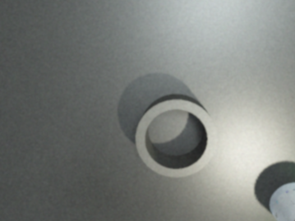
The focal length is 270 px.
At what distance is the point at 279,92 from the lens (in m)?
0.348

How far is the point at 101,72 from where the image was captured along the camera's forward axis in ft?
1.192

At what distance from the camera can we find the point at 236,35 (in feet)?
1.115

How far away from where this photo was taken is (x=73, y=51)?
361 mm

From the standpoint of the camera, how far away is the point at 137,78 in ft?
1.183

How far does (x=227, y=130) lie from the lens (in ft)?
1.192

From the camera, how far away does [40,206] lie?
0.412 meters

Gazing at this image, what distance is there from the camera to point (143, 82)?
36.1cm
